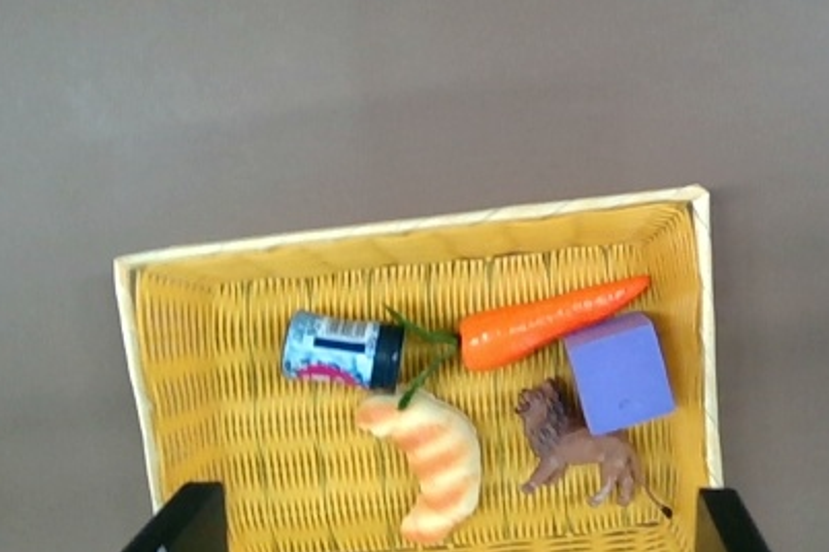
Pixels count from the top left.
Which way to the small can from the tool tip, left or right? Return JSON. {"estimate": "left"}
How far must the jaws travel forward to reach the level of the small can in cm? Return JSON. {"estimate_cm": 37}
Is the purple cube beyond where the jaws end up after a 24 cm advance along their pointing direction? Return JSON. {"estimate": true}
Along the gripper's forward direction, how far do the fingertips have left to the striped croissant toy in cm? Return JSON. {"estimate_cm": 38}
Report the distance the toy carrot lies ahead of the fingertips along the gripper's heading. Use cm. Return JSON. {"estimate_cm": 38}
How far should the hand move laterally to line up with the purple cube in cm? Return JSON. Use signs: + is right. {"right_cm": 8}
